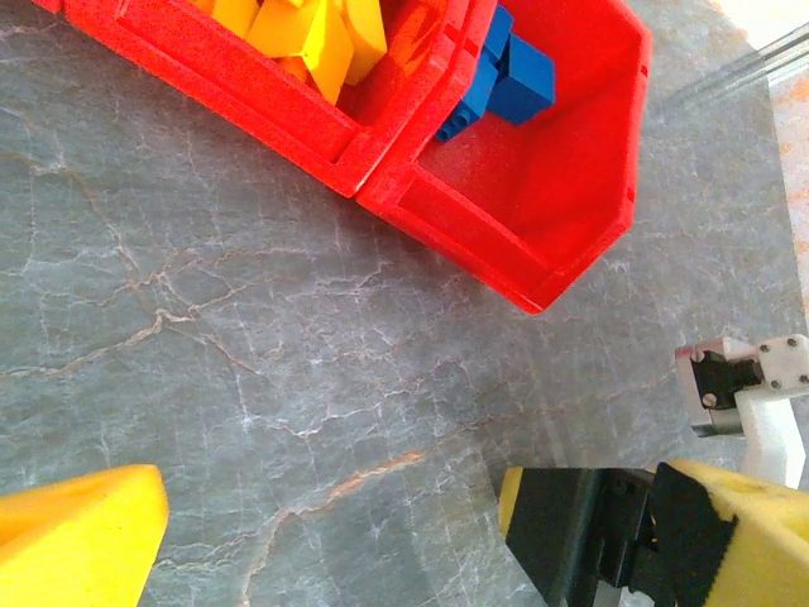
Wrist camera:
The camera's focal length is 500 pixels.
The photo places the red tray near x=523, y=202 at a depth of 312mm.
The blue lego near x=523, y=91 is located 270mm from the end effector's fingertips.
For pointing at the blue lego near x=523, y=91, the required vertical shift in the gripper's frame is up.
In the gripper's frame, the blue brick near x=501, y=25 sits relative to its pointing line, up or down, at 93mm up.
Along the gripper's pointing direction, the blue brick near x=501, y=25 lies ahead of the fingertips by 261mm.
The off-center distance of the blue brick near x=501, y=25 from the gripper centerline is 55mm right.
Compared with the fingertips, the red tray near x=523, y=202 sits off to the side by 74mm right.
